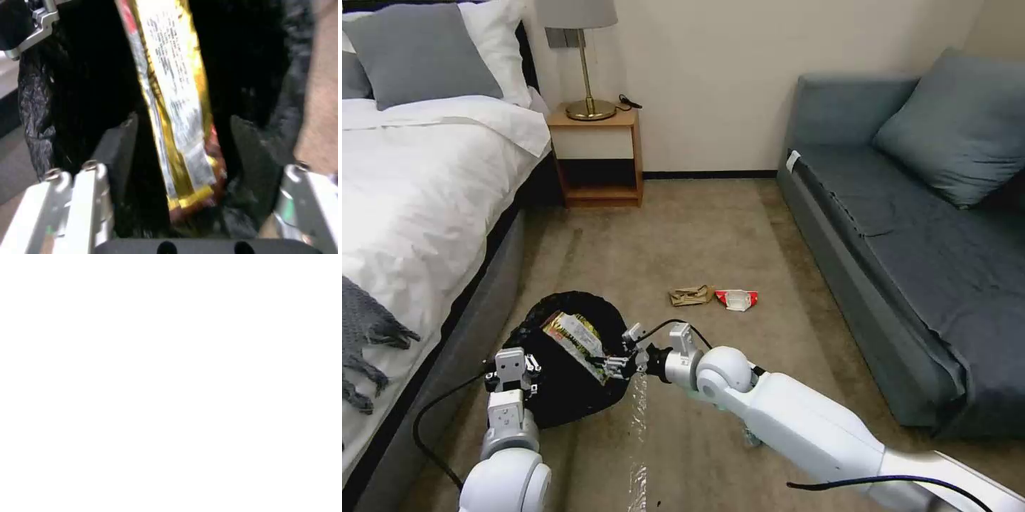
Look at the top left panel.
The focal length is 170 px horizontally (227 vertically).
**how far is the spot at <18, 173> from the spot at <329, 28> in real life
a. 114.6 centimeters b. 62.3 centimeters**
a

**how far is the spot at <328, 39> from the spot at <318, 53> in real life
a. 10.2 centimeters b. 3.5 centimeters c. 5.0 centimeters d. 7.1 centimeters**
d

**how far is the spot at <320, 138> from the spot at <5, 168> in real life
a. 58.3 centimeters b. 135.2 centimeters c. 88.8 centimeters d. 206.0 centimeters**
c

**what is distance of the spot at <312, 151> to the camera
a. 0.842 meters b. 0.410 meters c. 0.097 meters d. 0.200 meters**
b

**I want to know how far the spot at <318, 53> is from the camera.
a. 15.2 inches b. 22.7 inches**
b

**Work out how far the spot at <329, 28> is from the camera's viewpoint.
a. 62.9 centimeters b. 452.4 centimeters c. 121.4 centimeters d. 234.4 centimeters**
a

